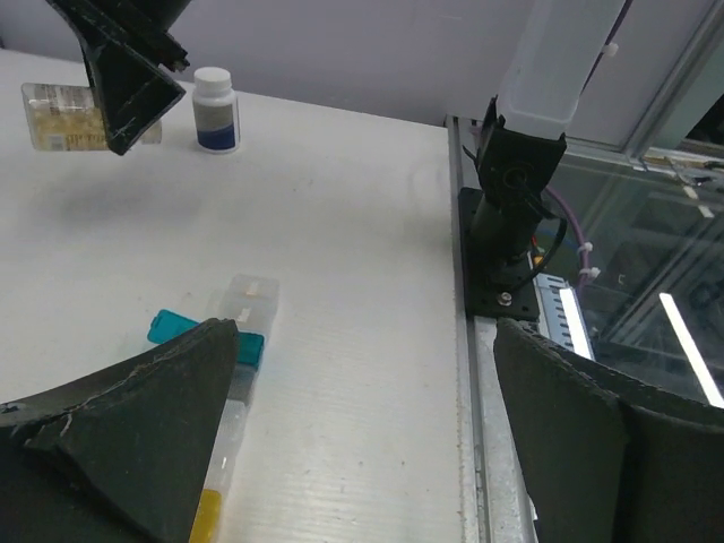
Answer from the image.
### In this image, is the spot at pixel (x=181, y=171) over 100 cm away from the camera?
No

### For this image, determine the depth of the spot at pixel (x=385, y=363).
35.9 cm

### Given the spot at pixel (x=208, y=290) and the spot at pixel (x=604, y=186), return the one closer to the camera.
The spot at pixel (x=208, y=290)

### Can you tell how far the spot at pixel (x=269, y=192) is from the camera?
49.5 cm

### Assess if the spot at pixel (x=589, y=267) is at a larger distance from the camera than the spot at pixel (x=428, y=518).
Yes

